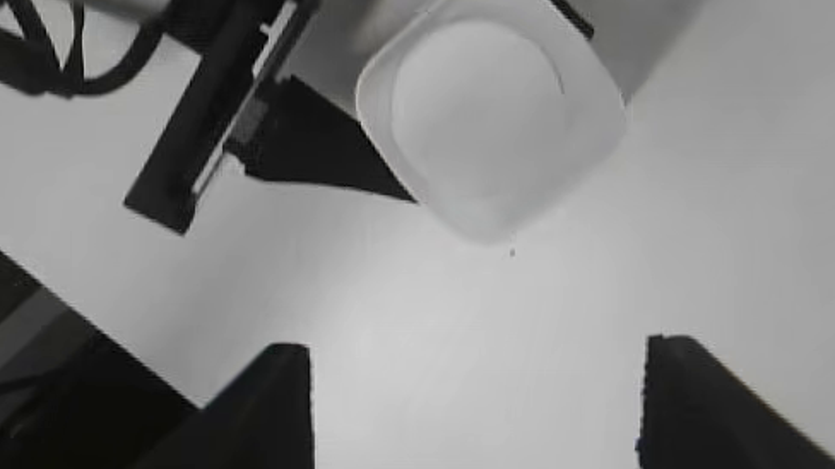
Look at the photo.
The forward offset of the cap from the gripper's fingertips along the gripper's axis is 0.07 m.
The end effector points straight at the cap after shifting 0.00 m to the right and 0.03 m up.
